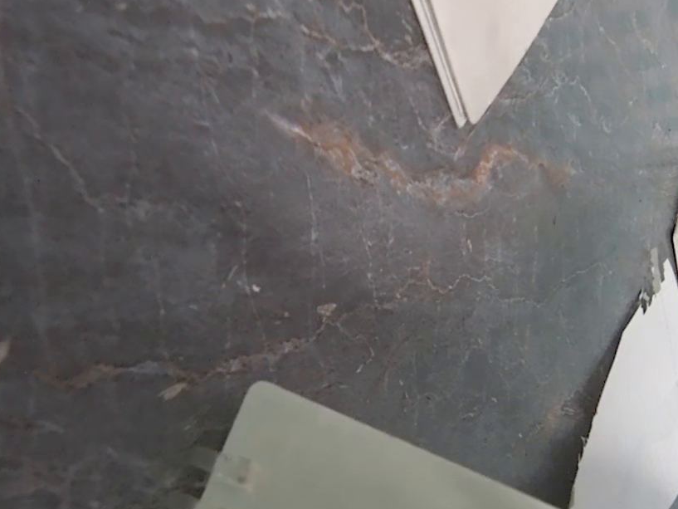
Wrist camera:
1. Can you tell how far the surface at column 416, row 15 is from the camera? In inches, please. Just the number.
7.0
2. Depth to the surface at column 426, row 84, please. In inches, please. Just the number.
7.1
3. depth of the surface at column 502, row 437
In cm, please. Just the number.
21.3
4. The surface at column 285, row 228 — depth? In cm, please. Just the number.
13.4
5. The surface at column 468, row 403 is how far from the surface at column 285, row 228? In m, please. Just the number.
0.101
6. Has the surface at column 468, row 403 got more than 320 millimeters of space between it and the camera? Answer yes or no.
no
